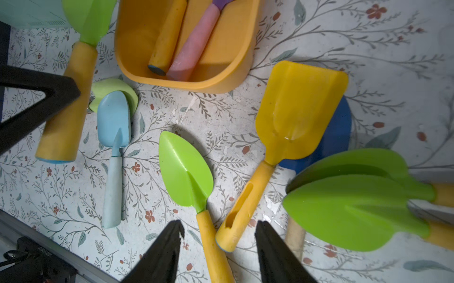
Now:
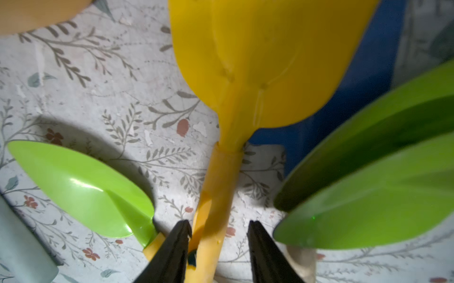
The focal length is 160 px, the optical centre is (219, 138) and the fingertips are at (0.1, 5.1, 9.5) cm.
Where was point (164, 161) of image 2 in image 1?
[229, 165]
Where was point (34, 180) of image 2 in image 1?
[160, 152]
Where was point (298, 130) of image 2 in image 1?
[303, 165]
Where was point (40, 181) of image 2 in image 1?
[161, 154]
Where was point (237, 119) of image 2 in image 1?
[276, 151]
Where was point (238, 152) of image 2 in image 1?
[272, 167]
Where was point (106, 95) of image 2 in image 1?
[214, 125]
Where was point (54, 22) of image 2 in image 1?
[208, 92]
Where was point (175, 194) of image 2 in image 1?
[227, 186]
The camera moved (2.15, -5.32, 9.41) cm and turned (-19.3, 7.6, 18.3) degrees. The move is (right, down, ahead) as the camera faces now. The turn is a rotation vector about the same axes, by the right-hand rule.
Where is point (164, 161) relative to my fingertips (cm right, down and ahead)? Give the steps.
In image 1: (229, 165)
Lens distortion: small
Without the rotation = (229, 165) rotated by (19.3, -7.6, -18.3) degrees = (207, 110)
Disparity in y = 110 - 161 = -51 px
Pixels from centre = 110 - 138 = -28 px
Depth = (focal length * move down - pixels from centre * move ahead) / disparity = (160 * (-5.32) - (-28) * 9.41) / (-51) = (-851.2 - (-263.48)) / (-51) = -587.72 / (-51) = 11.5 cm
Right of the camera = (x - centre x) * depth / focal length = (164 - 219) * 11.5 / 160 = -4.0 cm
Down from the camera = (y - centre y) * depth / focal length = (161 - 138) * 11.5 / 160 = 1.7 cm
From the fingertips = (right, down, depth) - fingertips = (-4.0, 1.7, 11.5) - (0.1, 5.1, 9.5) = (-4.1, -3.4, 2.0) cm
Between the fingers? no
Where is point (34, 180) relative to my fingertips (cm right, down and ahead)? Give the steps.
In image 1: (160, 152)
Lens distortion: small
Without the rotation = (160, 152) rotated by (19.3, -7.6, -18.3) degrees = (133, 120)
Disparity in x = 133 - 34 = 99 px
Pixels from centre = 133 - 219 = -86 px
Depth = (focal length * move right - pixels from centre * move ahead) / disparity = (160 * 2.15 - (-86) * 9.41) / 99 = (344 - (-809.26)) / 99 = 1153.26 / 99 = 11.6 cm
Right of the camera: about -13.5 cm
Down from the camera: about 2.8 cm
From the fingertips = (right, down, depth) - fingertips = (-13.5, 2.8, 11.6) - (0.1, 5.1, 9.5) = (-13.6, -2.3, 2.1) cm
Between the fingers? no
